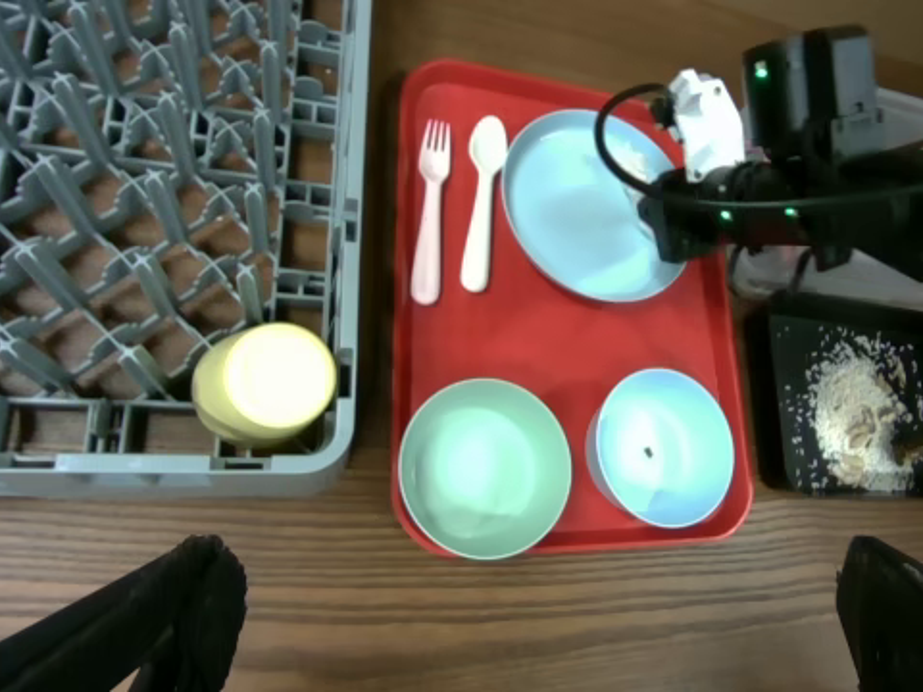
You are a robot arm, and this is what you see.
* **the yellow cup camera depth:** 12.9 in
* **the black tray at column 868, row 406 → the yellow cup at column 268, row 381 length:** 21.4 in
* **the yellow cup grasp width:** 3.0 in
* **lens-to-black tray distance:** 23.9 in
